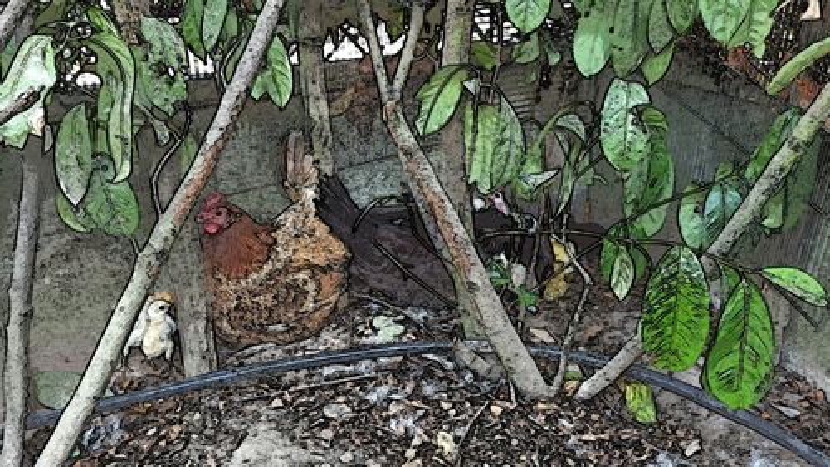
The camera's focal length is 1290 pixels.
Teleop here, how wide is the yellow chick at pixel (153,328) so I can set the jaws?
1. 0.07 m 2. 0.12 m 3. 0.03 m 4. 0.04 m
1.
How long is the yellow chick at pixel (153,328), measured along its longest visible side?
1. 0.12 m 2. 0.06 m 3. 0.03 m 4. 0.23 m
1.
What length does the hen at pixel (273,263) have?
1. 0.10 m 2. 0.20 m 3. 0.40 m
3.
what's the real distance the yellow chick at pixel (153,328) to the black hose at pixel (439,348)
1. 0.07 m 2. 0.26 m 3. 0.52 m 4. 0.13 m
3.
